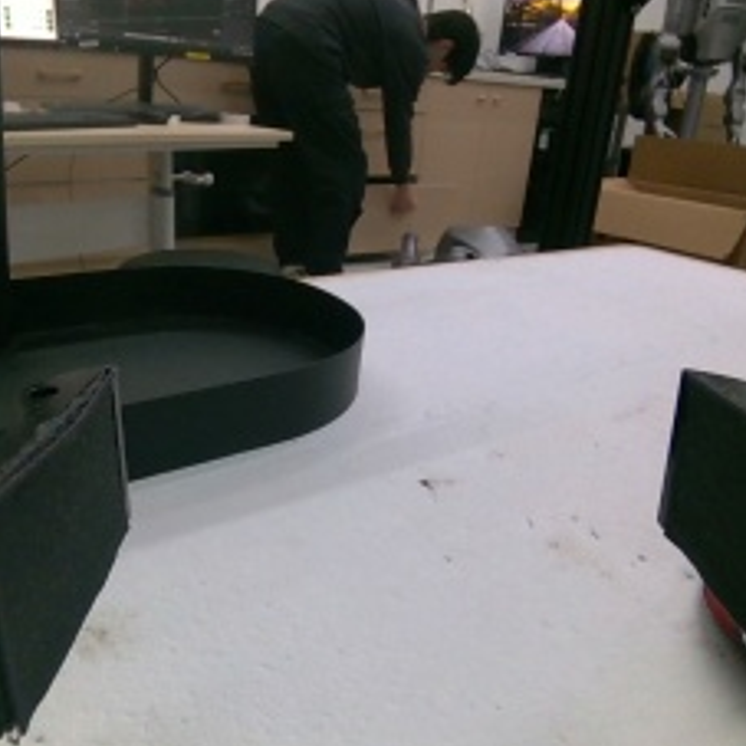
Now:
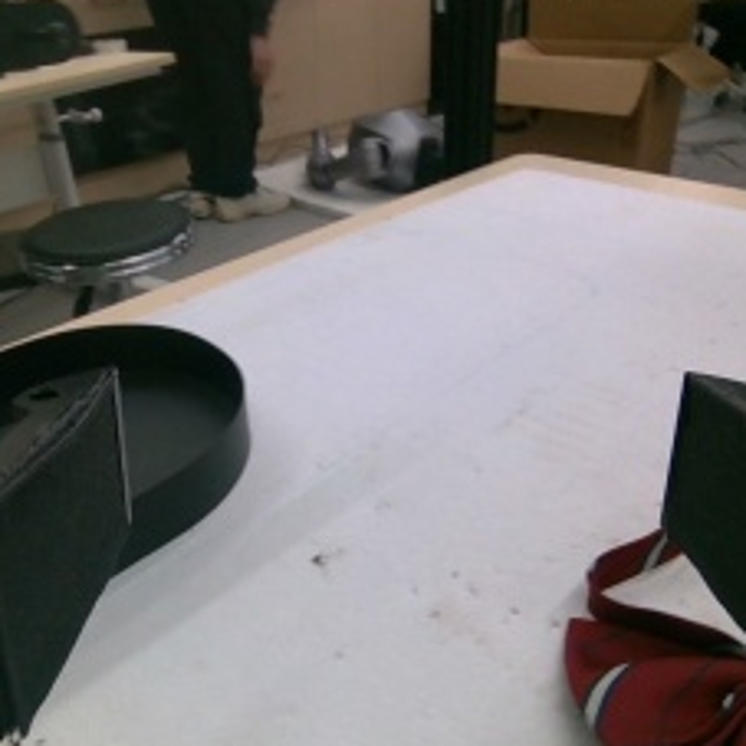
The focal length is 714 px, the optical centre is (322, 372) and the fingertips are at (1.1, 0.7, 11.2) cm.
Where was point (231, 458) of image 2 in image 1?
[338, 388]
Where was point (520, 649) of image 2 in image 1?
[651, 588]
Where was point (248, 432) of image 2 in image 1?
[355, 376]
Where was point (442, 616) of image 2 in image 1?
[561, 548]
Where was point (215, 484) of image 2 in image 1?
[319, 406]
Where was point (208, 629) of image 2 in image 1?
[307, 515]
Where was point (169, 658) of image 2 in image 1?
[264, 531]
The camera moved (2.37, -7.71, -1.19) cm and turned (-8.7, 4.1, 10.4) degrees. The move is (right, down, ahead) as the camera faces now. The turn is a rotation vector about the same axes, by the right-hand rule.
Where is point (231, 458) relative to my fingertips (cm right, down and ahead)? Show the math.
Same point in image 1: (338, 388)
Lens distortion: small
Without the rotation = (338, 388) rotated by (8.7, -4.1, -10.4) degrees = (280, 281)
Disparity in y = 281 − 458 = -177 px
Pixels from centre = 281 − 372 = -91 px
Depth = (focal length × move down − pixels from centre × move ahead) ÷ disparity = (714 × (-7.71) − (-91) × (-1.19)) ÷ (-177) = (-5504.94 − 108.29) ÷ (-177) = -5613.23 ÷ (-177) = 31.7 cm
Right of the camera = (x − centre x) × depth ÷ focal length = (231 − 322) × 31.7 ÷ 714 = -4.0 cm
Down from the camera = (y − centre y) × depth ÷ focal length = (458 − 372) × 31.7 ÷ 714 = 3.8 cm
From the fingertips = (right, down, depth) − fingertips = (-4.0, 3.8, 31.7) − (1.1, 0.7, 11.2) = (-5.1, 3.1, 20.5) cm
Is that point where the fingertips would close? no
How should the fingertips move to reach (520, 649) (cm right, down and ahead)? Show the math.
Same point in image 1: (651, 588)
Lens distortion: small
Without the rotation = (651, 588) rotated by (8.7, -4.1, -10.4) degrees = (605, 416)
Disparity in y = 416 − 649 = -233 px
Pixels from centre = 416 − 372 = 44 px
Depth = (focal length × move down − pixels from centre × move ahead) ÷ disparity = (714 × (-7.71) − 44 × (-1.19)) ÷ (-233) = (-5504.94 − (-52.36)) ÷ (-233) = -5452.58 ÷ (-233) = 23.4 cm
Right of the camera = (x − centre x) × depth ÷ focal length = (520 − 322) × 23.4 ÷ 714 = 6.5 cm
Down from the camera = (y − centre y) × depth ÷ focal length = (649 − 372) × 23.4 ÷ 714 = 9.1 cm
From the fingertips = (right, down, depth) − fingertips = (6.5, 9.1, 23.4) − (1.1, 0.7, 11.2) = (5.4, 8.4, 12.2) cm
Is that point where the fingertips would close? no
